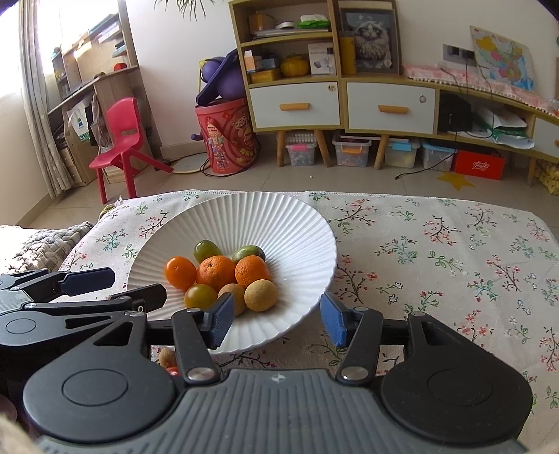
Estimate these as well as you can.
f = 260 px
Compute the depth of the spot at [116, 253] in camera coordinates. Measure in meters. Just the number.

0.323

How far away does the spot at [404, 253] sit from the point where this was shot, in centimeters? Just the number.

26.8

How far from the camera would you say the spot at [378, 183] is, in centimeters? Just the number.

98.0

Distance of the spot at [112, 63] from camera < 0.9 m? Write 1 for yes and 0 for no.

0

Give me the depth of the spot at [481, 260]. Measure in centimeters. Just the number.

23.7

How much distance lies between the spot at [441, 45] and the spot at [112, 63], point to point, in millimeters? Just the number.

1959

